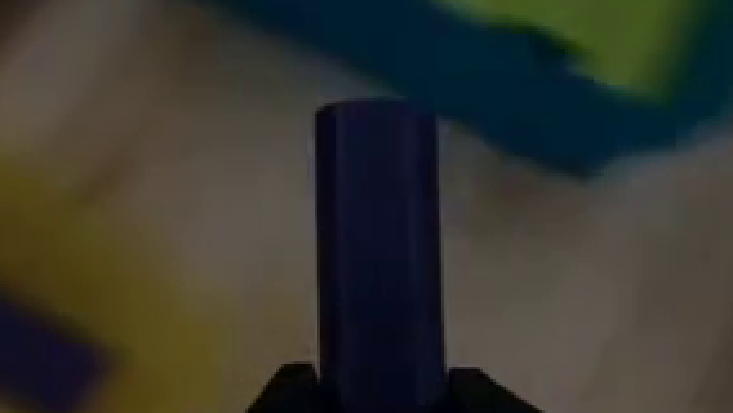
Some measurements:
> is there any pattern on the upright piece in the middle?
no, it looks plain apart from a faint lighter streak down its side.
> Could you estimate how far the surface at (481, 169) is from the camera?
25.4 cm.
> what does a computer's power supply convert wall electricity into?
low-voltage dc power
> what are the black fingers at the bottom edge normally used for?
gripping and holding things
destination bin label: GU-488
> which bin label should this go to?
GU-488
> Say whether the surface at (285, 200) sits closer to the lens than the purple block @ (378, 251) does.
No.
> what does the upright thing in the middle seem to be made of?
it looks like something hard and smooth, maybe plastic or painted wood, but it's too dark to be sure.
